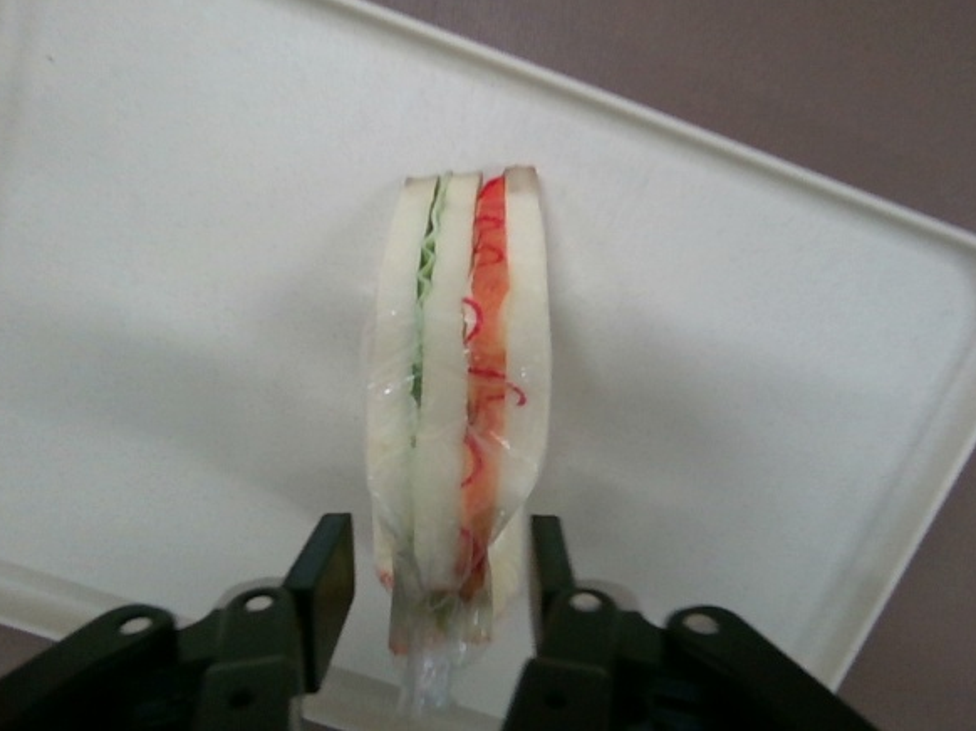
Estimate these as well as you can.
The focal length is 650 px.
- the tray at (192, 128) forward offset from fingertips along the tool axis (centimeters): 8
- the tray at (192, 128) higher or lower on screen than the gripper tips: higher
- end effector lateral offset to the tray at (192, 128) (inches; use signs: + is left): 4
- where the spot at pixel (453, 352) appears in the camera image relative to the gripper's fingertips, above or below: above
